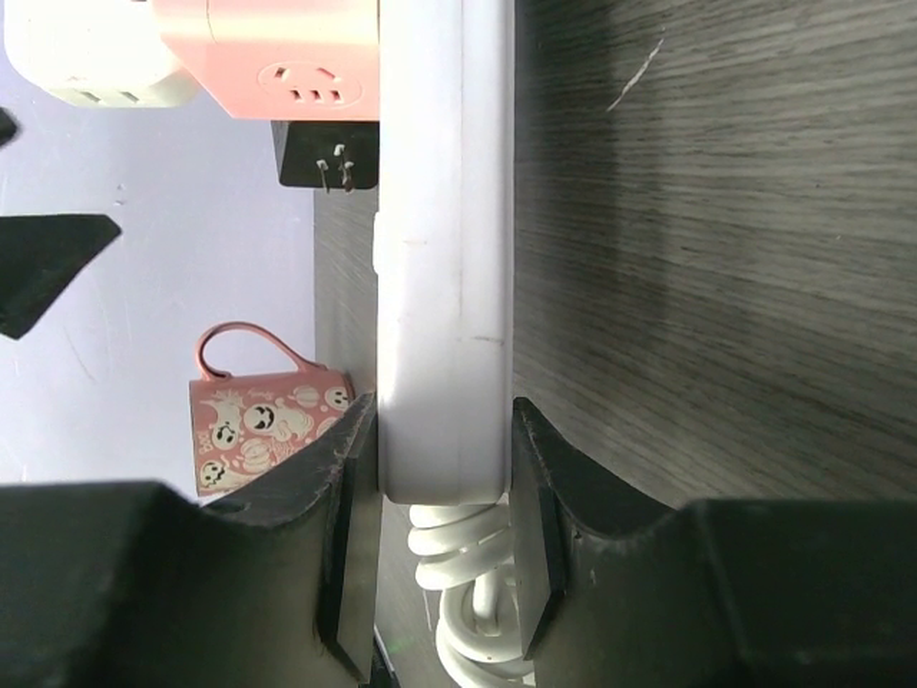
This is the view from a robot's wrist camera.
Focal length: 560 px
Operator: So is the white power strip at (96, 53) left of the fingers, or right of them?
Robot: left
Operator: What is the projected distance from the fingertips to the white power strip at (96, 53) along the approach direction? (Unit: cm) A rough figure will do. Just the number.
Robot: 8
